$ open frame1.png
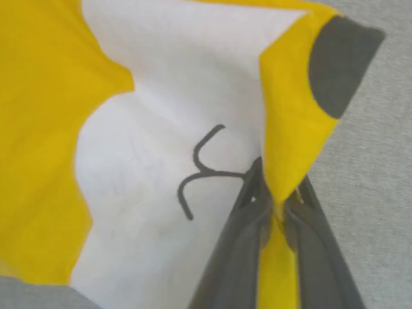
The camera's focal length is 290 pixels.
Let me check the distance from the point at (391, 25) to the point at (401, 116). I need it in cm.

5.2 cm

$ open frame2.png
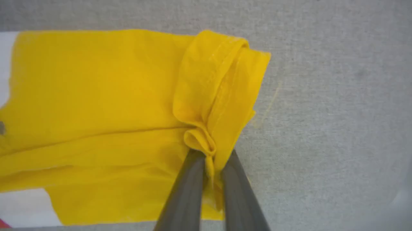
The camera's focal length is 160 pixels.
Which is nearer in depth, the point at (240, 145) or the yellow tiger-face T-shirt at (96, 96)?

the yellow tiger-face T-shirt at (96, 96)

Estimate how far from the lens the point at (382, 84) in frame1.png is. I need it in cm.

14.3 cm

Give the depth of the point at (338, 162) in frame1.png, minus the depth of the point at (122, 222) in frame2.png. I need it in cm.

3.4 cm

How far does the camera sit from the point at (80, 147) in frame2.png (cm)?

9.1 cm

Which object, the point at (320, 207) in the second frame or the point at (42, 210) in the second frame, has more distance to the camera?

the point at (320, 207) in the second frame

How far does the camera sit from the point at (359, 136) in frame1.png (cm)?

14.6 cm

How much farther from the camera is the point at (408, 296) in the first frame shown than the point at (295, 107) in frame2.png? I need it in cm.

5.1 cm

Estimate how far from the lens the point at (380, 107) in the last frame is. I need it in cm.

12.6 cm

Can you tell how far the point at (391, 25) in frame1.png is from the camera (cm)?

13.9 cm

